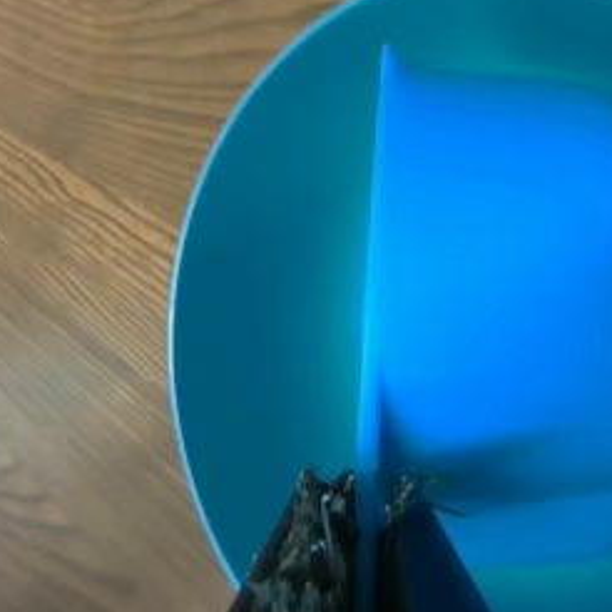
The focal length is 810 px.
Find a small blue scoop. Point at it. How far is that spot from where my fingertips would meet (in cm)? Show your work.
Where the fingertips would meet: pixel (376, 526), depth ≈ 9.5 cm
Small blue scoop: pixel (531, 292), depth ≈ 10.4 cm
Forward = object depth - fingertip depth = 10.4 - 9.5 = 0.9 cm
Right of the fingertips ≈ 2.0 cm
Down from the fingertips ≈ -2.7 cm
Straight-line distance = √(forward² + right² + down²) = √(0.9² + 2.0² + (-2.7)²) = 3.5 cm
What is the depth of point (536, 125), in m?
0.117
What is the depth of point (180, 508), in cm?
36.4
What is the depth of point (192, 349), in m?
0.225
